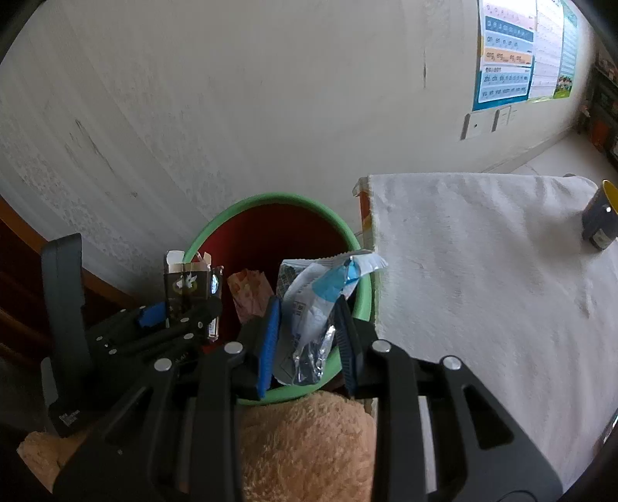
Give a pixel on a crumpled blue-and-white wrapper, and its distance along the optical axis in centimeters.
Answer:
[313, 308], 11.2 centimeters

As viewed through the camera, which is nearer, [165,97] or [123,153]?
[165,97]

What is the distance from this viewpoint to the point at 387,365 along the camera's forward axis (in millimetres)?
68

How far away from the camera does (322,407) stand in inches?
5.61

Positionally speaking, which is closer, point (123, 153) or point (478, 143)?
point (123, 153)

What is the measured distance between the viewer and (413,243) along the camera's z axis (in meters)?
0.249

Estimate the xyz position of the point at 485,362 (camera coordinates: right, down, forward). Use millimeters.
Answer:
(176, 118, 164)

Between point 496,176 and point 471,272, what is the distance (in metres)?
0.179

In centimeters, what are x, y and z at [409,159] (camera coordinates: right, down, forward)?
(24.7, -20.3, 51.6)

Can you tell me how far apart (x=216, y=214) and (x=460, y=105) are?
2.052 feet

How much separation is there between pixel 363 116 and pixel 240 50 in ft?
0.817

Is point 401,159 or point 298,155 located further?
point 401,159

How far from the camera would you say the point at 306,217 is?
28.3 cm

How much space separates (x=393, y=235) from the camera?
0.853 ft

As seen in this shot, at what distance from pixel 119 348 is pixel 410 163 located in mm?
623

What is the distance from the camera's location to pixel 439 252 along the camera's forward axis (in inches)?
9.32

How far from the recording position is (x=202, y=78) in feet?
0.804

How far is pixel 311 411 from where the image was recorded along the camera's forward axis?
0.450 feet
